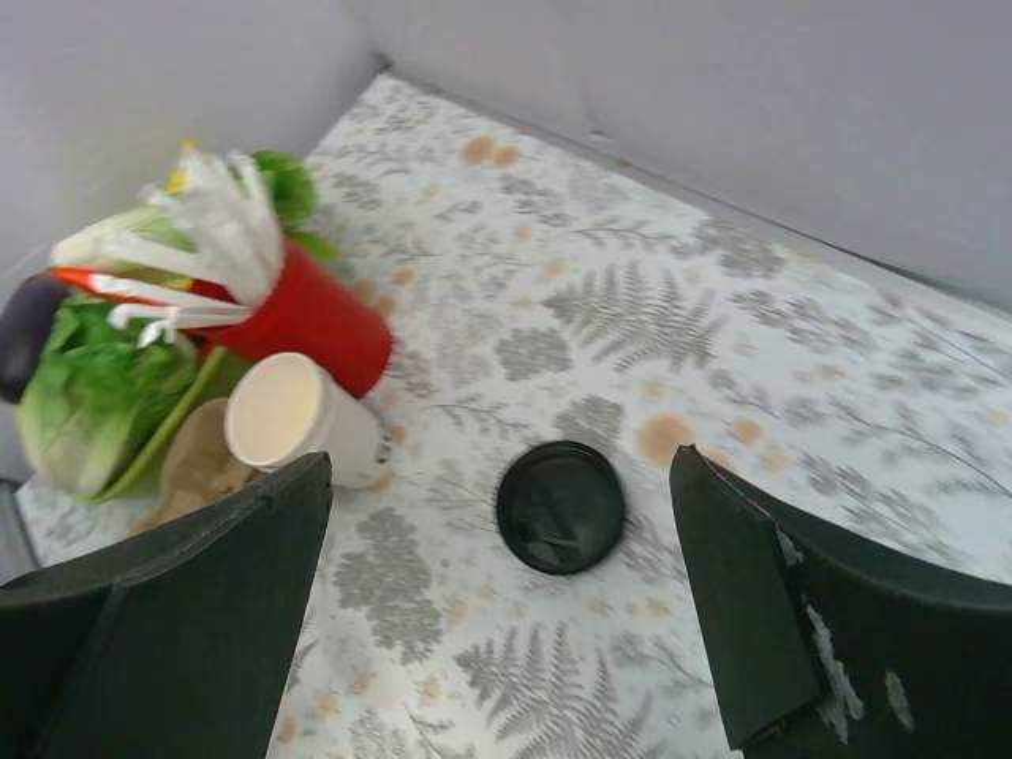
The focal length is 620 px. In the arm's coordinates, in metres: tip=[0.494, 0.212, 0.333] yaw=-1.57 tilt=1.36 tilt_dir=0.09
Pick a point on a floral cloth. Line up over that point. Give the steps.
Floral cloth: at (563, 301)
Where the gripper would land: (692, 614)
Offset right in the image: about -0.076 m
Offset up in the image: about 0.263 m
Image right, in the arm's axes = (cos(yaw), sin(yaw)) = (cos(-1.57), sin(-1.57)) = (0.001, -1.000)
Image up, in the arm's axes = (-sin(yaw), cos(yaw)) = (1.000, 0.001)
Move = offset right * image right + offset up * image up = -0.076 * (0.001, -1.000) + 0.263 * (1.000, 0.001) = (0.263, 0.076) m
Goal = tip + move = (0.494, 0.212) + (0.263, 0.076) = (0.757, 0.288) m
Length of the move = sqrt(0.263^2 + 0.076^2) = 0.274 m
Lined up to begin with (within 0.02 m)? 0.274 >= 0.02, so no
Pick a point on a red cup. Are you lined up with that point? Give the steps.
Red cup: at (310, 315)
Where the gripper would land: (692, 614)
Offset right in the image: about -0.258 m
Offset up in the image: about 0.229 m
Image right, in the arm's axes = (cos(yaw), sin(yaw)) = (cos(-1.57), sin(-1.57)) = (0.001, -1.000)
Image up, in the arm's axes = (-sin(yaw), cos(yaw)) = (1.000, 0.001)
Move = offset right * image right + offset up * image up = -0.258 * (0.001, -1.000) + 0.229 * (1.000, 0.001) = (0.229, 0.258) m
Goal = tip + move = (0.494, 0.212) + (0.229, 0.258) = (0.723, 0.470) m
Length of the move = sqrt(0.229^2 + 0.258^2) = 0.345 m
Lined up (within 0.02 m)? 0.345 >= 0.02, so no
